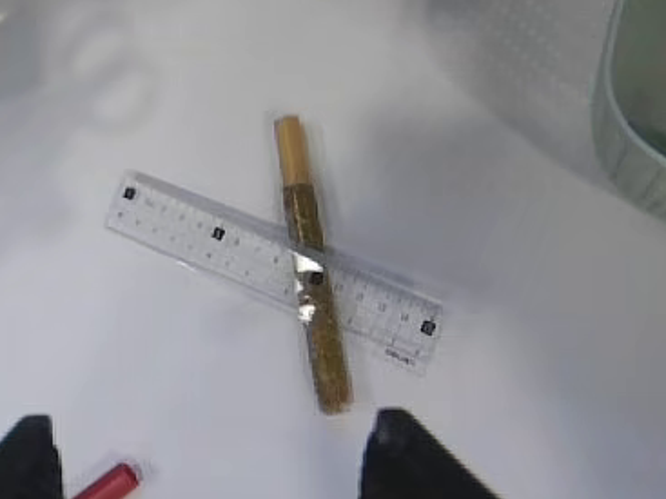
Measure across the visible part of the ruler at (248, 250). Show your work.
Real size ~ 15.9 cm
Endpoints: (118, 189), (438, 340)
Size in pixels = sqrt((438 - 118)**2 + (340 - 189)**2) = 354 px
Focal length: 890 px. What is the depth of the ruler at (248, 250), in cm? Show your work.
Depth = focal length * real size / size in pixels = 890 * 15.9 / 354 = 40.0 cm
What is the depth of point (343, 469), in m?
0.365
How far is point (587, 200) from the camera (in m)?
0.364
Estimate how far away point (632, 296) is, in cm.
35.2
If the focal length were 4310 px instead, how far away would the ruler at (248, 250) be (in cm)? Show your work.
Depth = focal length * real size / size in pixels = 4310 * 15.9 / 354 = 193.6 cm
